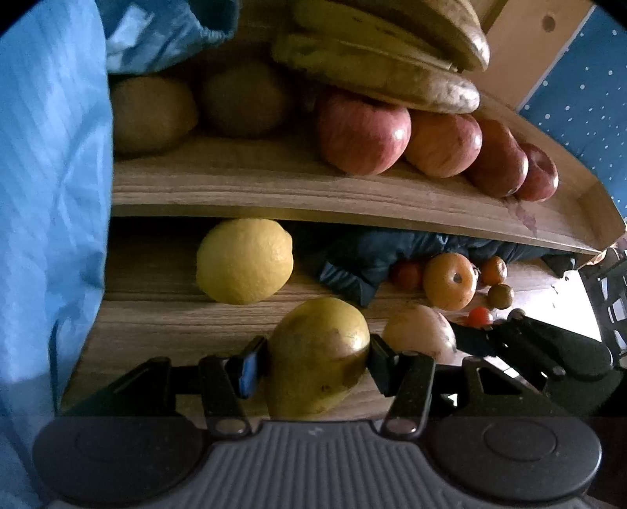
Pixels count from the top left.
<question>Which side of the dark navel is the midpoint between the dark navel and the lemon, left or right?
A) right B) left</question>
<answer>B)</answer>
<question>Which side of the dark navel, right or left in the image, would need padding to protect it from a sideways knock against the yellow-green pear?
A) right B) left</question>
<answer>B)</answer>
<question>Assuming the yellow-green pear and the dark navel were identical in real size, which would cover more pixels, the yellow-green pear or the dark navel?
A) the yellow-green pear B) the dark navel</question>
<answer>A)</answer>
